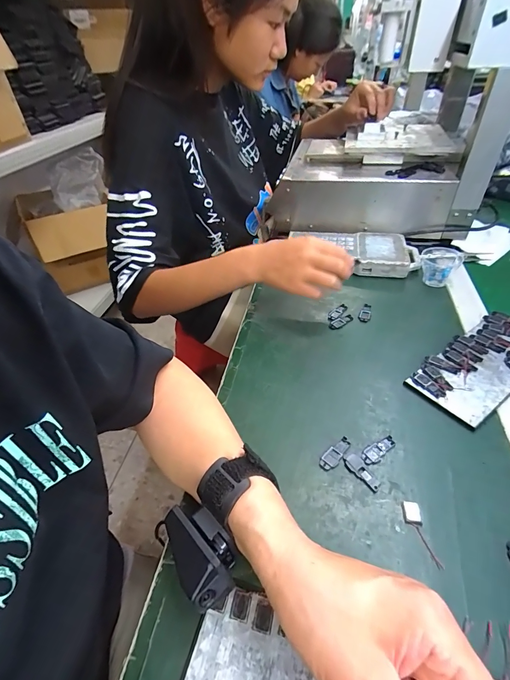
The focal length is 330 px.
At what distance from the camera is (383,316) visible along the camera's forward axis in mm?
478

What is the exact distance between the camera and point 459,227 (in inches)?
22.48

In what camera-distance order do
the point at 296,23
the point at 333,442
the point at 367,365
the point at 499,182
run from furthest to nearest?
1. the point at 296,23
2. the point at 499,182
3. the point at 367,365
4. the point at 333,442

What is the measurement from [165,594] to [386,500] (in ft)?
0.638

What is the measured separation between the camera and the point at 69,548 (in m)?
0.281

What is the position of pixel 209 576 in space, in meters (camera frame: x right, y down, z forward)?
(-0.029, 0.153, 0.217)

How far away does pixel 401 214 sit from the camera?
1.912 feet

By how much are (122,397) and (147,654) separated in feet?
0.598

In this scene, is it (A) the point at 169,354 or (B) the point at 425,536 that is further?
(A) the point at 169,354

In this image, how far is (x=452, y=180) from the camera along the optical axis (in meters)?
0.536

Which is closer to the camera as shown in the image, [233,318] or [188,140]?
[188,140]

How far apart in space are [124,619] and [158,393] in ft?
0.817

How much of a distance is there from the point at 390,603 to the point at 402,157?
0.642 m

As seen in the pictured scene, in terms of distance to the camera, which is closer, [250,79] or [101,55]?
[250,79]

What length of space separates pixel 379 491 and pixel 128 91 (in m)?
0.645

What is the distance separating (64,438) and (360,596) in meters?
0.222

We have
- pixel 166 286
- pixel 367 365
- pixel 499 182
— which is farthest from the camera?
pixel 499 182

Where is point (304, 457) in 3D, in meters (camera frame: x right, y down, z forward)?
(0.048, 0.115, 0.328)

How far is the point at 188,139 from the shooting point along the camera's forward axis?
60.0 cm

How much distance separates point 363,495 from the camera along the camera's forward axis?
298mm

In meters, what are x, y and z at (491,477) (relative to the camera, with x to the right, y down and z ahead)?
(0.213, 0.124, 0.301)

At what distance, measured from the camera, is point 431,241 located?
23.53 inches

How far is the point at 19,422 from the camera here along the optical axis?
22.9 centimetres
